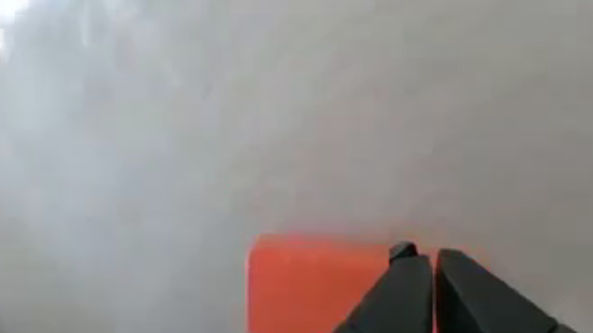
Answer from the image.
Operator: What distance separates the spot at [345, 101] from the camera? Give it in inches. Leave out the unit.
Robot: 6.6
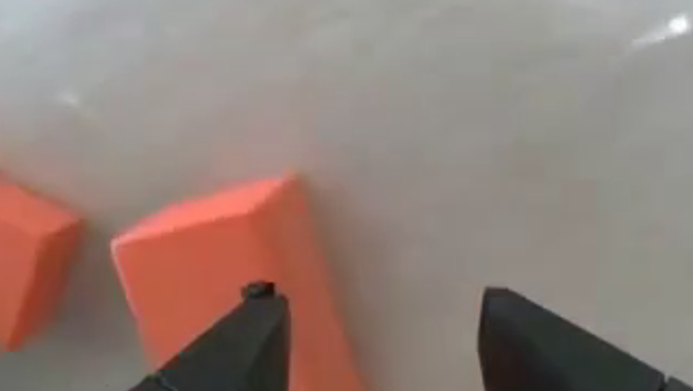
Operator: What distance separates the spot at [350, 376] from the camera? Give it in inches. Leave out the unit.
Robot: 5.9
